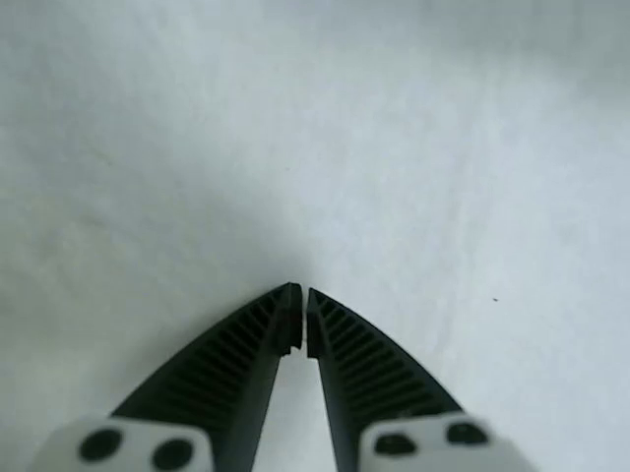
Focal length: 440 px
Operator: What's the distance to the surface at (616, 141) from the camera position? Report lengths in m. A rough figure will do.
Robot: 0.13 metres or so.
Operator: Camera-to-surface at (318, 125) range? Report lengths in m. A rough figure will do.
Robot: Depth: 0.12 metres.
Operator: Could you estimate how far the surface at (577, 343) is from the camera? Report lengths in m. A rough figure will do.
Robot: The surface at (577, 343) sits about 0.14 metres away.
